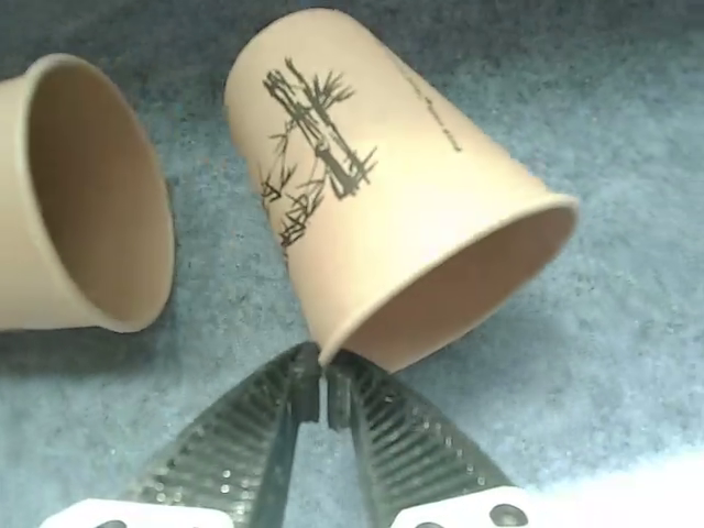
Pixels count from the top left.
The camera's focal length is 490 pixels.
depth from camera for the point at 154,333
a. 0.246 m
b. 0.171 m
c. 0.352 m
Answer: b
Let me check the distance from the point at 671,31 to the point at 640,98.
a. 0.041 m
b. 0.022 m
Answer: a
Between the point at 50,309 and the point at 640,98, which is further from where the shot was taken?
a. the point at 50,309
b. the point at 640,98
Answer: b
Does the point at 624,376 or the point at 671,31 sit farther from the camera?
a. the point at 671,31
b. the point at 624,376
Answer: a
At what distance from the camera does the point at 154,410 appear?
a. 0.099 m
b. 0.164 m
Answer: b
